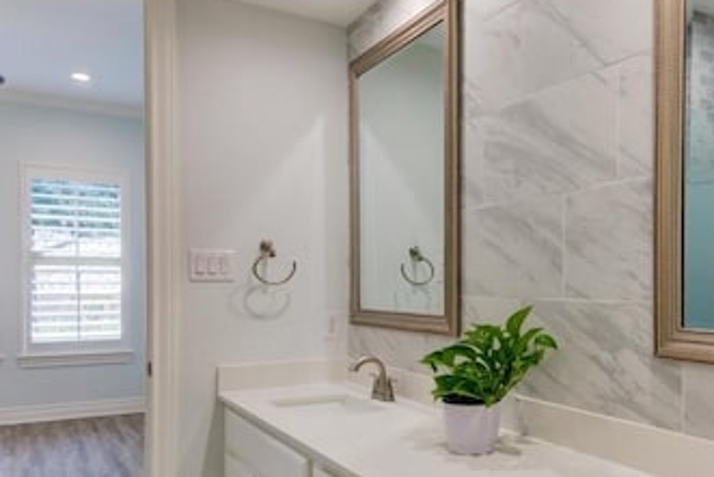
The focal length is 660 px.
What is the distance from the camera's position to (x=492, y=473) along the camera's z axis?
136 centimetres

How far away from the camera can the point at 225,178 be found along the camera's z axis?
2.66m

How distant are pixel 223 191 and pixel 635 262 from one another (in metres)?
1.70

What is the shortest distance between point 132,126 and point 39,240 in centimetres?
128

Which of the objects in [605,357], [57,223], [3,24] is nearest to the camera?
[605,357]

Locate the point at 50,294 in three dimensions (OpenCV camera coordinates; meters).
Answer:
(-2.57, 0.51, 6.14)

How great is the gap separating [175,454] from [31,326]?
13.4 ft

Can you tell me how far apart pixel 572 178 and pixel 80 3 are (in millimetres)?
3464

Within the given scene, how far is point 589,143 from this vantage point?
5.01 feet

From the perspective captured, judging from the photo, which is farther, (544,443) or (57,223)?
(57,223)

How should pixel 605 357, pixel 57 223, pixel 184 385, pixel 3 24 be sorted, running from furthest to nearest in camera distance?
pixel 57 223 → pixel 3 24 → pixel 184 385 → pixel 605 357

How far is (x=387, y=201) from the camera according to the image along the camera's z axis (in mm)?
2527

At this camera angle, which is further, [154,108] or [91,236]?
[91,236]

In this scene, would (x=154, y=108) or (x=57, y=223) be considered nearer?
(x=154, y=108)

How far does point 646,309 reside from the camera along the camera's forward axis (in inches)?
52.7

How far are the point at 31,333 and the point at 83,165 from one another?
1.50m

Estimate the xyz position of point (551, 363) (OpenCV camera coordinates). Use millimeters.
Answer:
(497, 320, 1606)

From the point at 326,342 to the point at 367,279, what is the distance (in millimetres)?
337

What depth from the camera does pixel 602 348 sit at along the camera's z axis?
1.45 m

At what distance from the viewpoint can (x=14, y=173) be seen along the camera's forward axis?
604 centimetres

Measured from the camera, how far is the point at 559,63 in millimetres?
1643

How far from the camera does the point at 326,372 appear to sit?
8.99 feet

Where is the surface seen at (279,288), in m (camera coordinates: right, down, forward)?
(-0.30, 0.21, 2.72)
